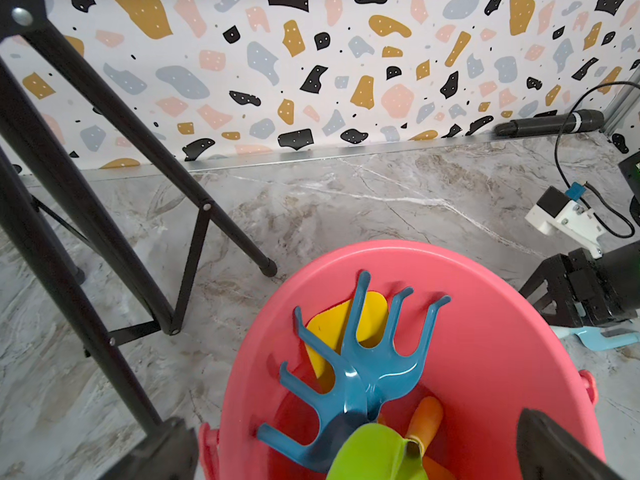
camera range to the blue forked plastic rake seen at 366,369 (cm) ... 25.8
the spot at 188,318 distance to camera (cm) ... 39.2
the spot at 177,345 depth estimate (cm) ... 37.6
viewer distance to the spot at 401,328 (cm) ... 28.0
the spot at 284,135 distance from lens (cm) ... 53.9
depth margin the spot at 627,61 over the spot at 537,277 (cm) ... 21.9
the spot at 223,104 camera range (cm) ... 48.6
